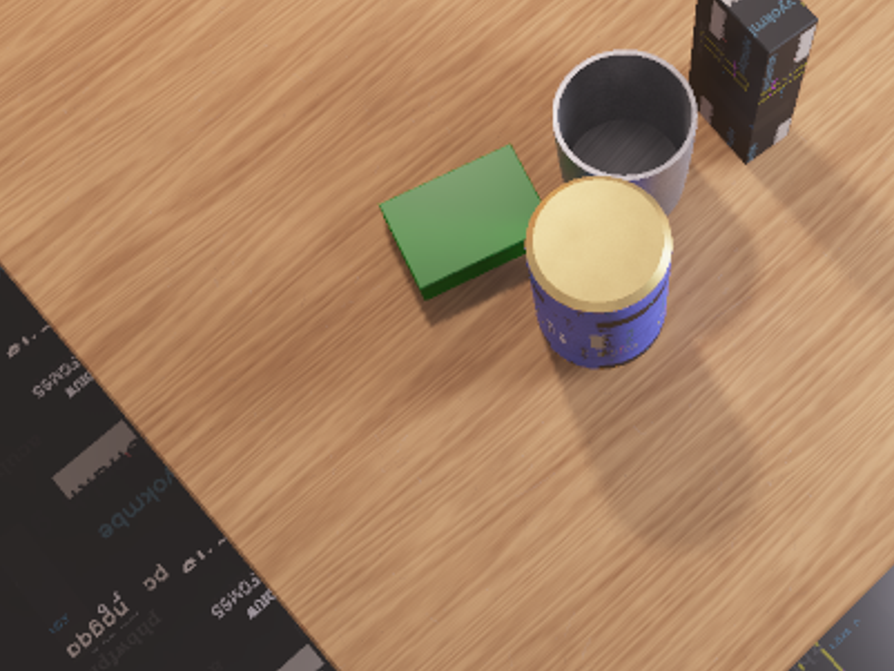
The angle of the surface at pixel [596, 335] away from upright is 0°.
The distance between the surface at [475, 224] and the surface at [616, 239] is 12.8 cm.
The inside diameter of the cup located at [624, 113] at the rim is 7.3 cm.
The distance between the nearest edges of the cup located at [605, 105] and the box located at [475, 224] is 1.7 cm.
